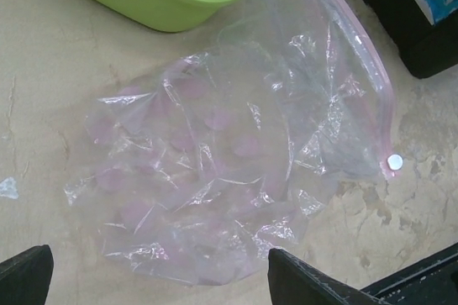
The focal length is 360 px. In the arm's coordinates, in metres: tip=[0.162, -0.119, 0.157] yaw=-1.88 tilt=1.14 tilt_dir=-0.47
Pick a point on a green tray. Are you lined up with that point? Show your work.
Green tray: pixel (171, 11)
Going straight down, the gripper lands at: (102, 274)
Offset right in the image ≈ 0.035 m
Offset up in the image ≈ 0.213 m
Image right, in the arm's axes = (cos(yaw), sin(yaw)) = (cos(-1.88), sin(-1.88)) = (-0.304, -0.953)
Image up, in the arm's axes = (-sin(yaw), cos(yaw)) = (0.953, -0.304)
Move = offset right · image right + offset up · image up = 0.035 · (-0.304, -0.953) + 0.213 · (0.953, -0.304) = (0.192, -0.098) m
New position = tip + move = (0.162, -0.119) + (0.192, -0.098) = (0.354, -0.217) m
Length of the move = √(0.192² + (-0.098)²) = 0.216 m
Lined up (within 0.02 m)? 0.216 ≥ 0.02, so no
